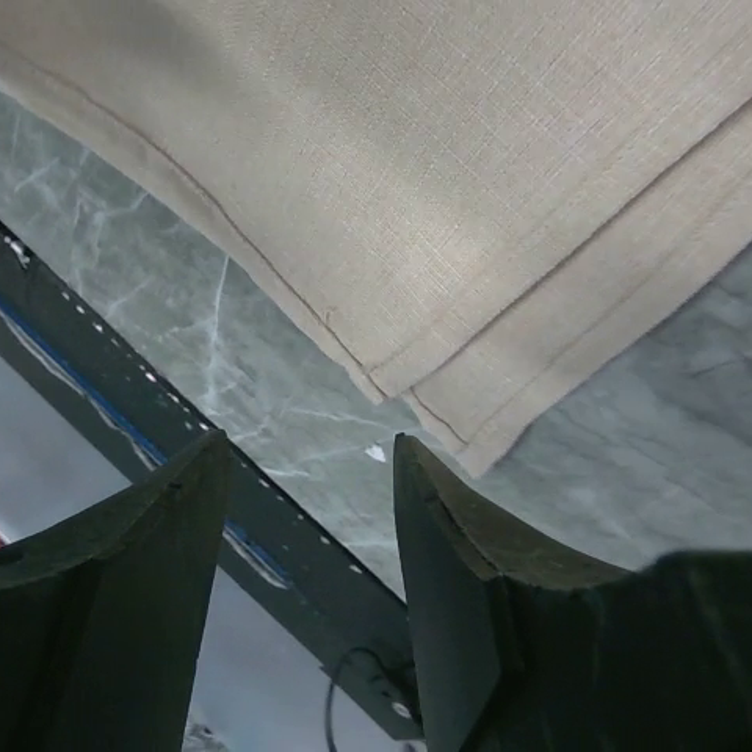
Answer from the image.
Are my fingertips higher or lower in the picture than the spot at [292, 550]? Higher.
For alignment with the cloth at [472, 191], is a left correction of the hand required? Nope.
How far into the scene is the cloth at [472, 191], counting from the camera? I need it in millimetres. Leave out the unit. 162
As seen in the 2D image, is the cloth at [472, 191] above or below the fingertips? Above.
